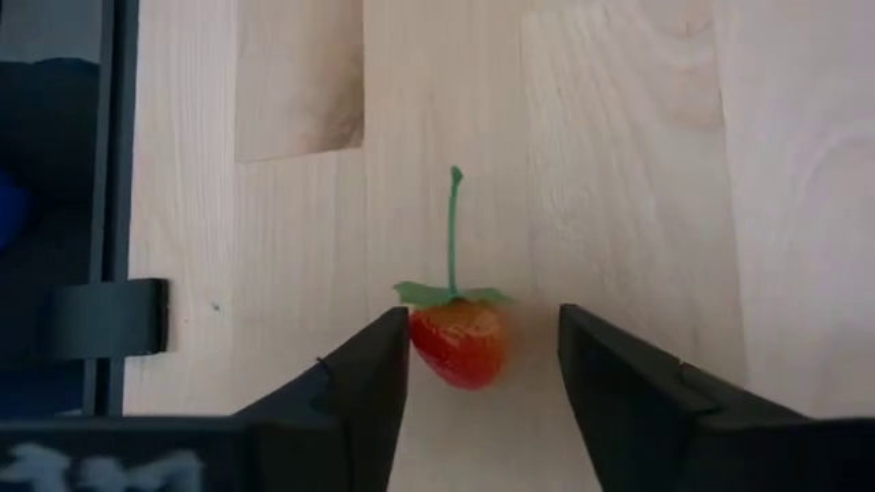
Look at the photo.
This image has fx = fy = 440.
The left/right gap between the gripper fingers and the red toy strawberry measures 0.006 m to the left.
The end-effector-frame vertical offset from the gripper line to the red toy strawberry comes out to 0.001 m up.
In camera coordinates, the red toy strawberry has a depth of 0.108 m.
